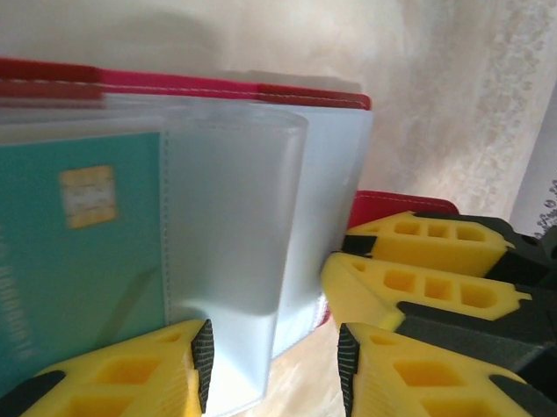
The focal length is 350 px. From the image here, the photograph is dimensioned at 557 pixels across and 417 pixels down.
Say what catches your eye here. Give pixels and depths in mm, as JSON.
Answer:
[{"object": "red cover", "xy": [174, 86], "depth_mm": 78}, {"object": "teal credit card", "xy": [77, 270], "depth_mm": 63}]

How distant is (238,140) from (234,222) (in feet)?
0.067

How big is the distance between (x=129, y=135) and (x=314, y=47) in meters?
0.072

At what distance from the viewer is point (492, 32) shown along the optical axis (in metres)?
0.231

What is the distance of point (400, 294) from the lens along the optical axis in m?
0.111

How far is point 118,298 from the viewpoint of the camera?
7.1 cm

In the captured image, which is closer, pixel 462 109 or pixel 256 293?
pixel 256 293

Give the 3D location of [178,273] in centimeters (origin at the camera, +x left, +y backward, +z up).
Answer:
(2.4, -8.1, -1.5)

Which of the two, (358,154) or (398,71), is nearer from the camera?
(358,154)

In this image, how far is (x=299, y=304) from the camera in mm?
136

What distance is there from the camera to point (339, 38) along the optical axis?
0.118 meters

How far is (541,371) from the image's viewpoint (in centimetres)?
10.2

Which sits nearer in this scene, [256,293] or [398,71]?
[256,293]

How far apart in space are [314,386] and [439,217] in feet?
0.373

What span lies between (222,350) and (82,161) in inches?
2.76

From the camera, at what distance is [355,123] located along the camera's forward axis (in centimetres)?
11.8

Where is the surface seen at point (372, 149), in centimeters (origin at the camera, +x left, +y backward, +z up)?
(-4.2, -15.7, 2.7)

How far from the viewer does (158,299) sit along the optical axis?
80mm
